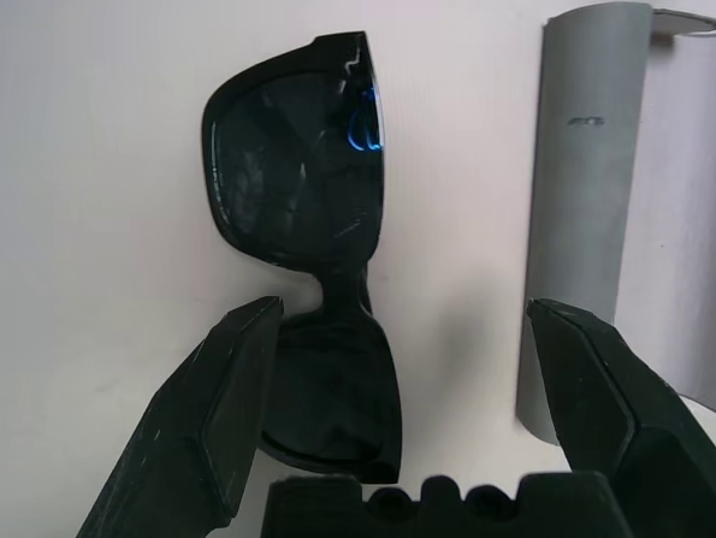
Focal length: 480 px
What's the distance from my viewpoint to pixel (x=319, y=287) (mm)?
162 mm
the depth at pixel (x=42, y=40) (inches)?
4.8 in
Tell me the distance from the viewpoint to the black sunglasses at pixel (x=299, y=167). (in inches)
5.4 in
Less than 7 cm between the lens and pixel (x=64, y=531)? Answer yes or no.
no
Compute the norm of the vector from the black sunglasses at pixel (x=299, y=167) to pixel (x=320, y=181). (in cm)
0.7 cm
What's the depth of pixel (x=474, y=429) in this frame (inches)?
7.8 in
